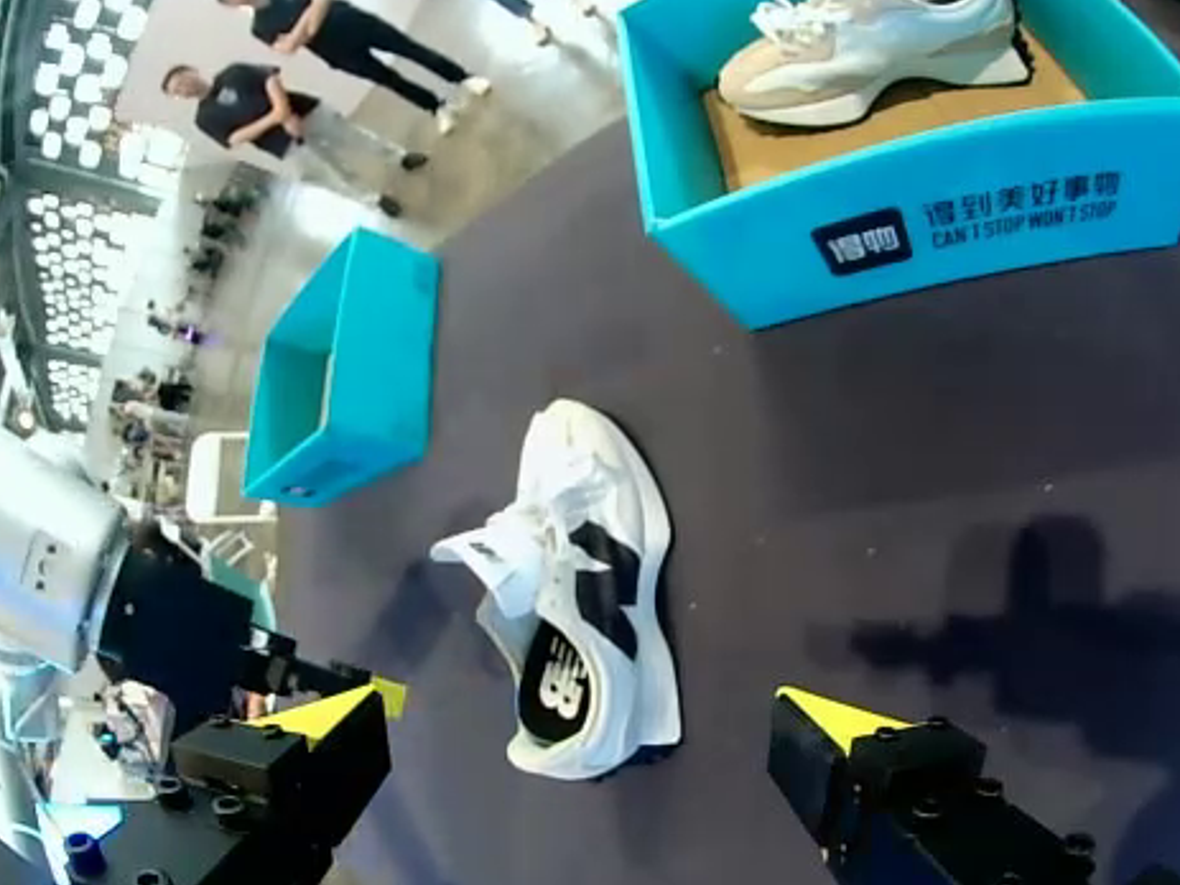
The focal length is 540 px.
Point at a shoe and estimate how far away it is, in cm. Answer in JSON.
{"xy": [564, 562], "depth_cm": 34.8}
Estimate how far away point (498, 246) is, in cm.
60.5
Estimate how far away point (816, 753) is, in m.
0.09
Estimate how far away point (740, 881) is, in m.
0.31
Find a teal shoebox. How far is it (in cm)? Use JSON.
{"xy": [814, 225], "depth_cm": 24.8}
